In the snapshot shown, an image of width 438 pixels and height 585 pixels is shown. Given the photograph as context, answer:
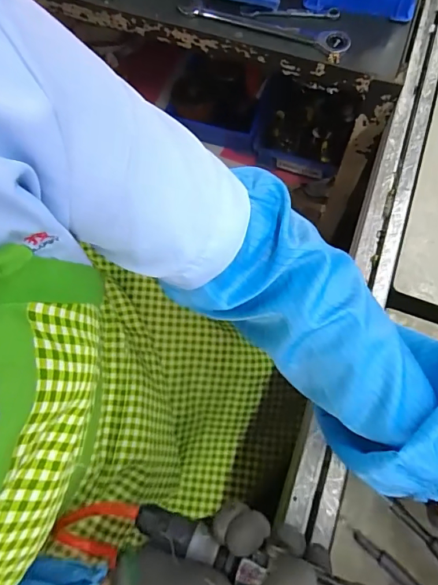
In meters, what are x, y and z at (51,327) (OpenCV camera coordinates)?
(-0.085, 0.014, 0.238)

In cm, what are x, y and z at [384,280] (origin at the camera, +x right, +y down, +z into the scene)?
(16.8, -1.5, 42.8)

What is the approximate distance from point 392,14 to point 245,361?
0.475 meters

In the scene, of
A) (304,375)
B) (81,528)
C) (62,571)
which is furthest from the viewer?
(81,528)

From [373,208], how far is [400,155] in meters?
0.086

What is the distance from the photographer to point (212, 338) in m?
0.550

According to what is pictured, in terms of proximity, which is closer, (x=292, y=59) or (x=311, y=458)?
(x=311, y=458)

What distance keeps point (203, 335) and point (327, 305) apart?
27.4cm

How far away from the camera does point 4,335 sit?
206 millimetres

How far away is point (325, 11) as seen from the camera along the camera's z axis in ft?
1.588

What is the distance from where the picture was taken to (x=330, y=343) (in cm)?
30.2

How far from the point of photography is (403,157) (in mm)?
464

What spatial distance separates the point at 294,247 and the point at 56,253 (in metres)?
0.142

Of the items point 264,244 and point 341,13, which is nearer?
point 264,244

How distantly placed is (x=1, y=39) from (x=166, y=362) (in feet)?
1.380

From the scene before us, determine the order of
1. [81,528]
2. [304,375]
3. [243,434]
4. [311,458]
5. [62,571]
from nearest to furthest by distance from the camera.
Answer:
[304,375] → [62,571] → [311,458] → [81,528] → [243,434]

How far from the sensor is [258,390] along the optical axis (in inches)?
22.69

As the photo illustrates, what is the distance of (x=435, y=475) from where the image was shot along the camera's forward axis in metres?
0.281

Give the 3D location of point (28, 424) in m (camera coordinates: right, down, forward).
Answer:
(-0.085, 0.055, 0.219)

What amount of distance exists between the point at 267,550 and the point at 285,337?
144 millimetres

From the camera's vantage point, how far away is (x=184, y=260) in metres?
0.262

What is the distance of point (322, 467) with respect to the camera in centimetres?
41.9
